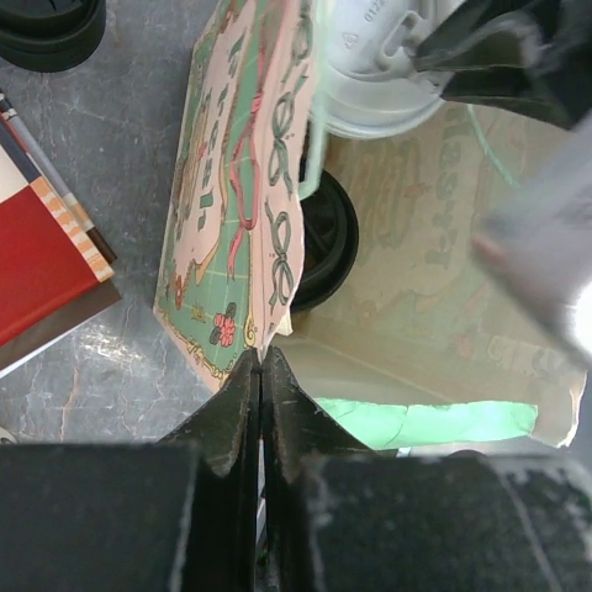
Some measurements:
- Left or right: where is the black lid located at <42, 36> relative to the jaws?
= left
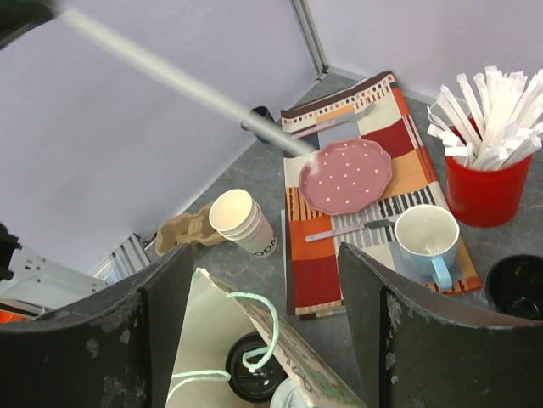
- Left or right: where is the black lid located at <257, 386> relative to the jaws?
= left
